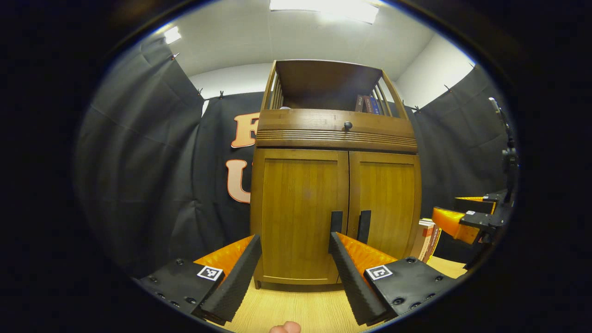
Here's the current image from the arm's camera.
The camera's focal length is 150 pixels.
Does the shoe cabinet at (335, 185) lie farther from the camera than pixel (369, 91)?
nope

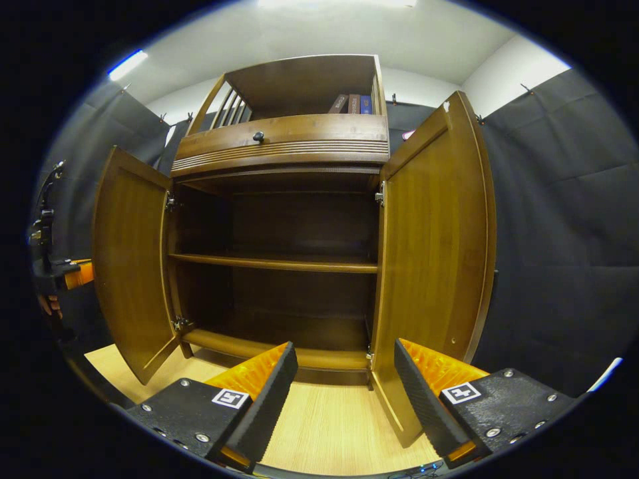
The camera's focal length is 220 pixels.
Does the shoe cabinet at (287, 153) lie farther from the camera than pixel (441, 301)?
yep

